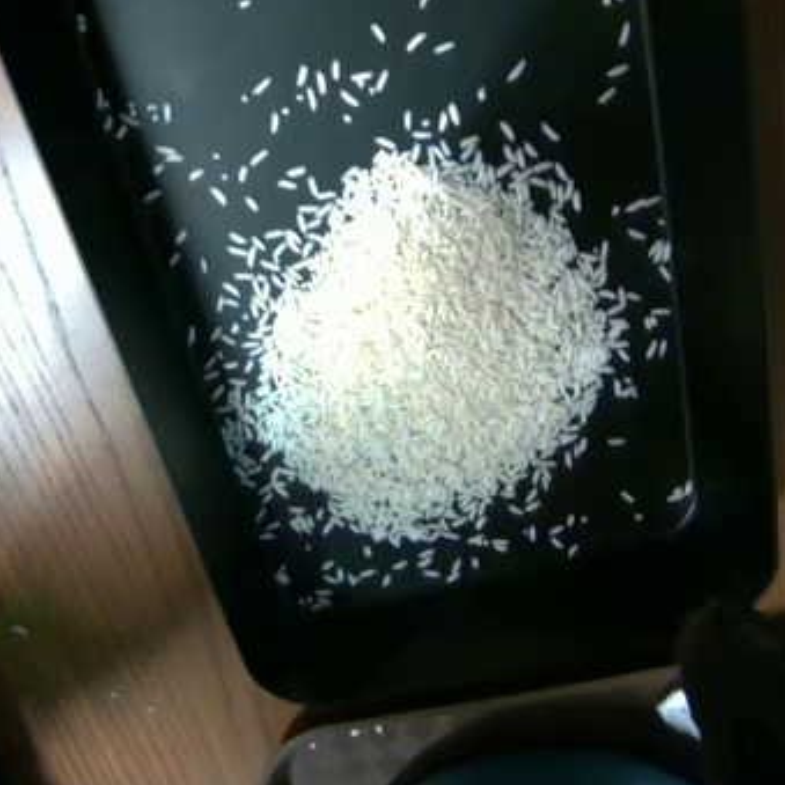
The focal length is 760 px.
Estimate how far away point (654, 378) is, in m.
0.267
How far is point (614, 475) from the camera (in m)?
0.282
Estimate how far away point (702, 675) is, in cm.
9.3
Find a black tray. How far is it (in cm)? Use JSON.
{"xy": [126, 28], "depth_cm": 22.6}
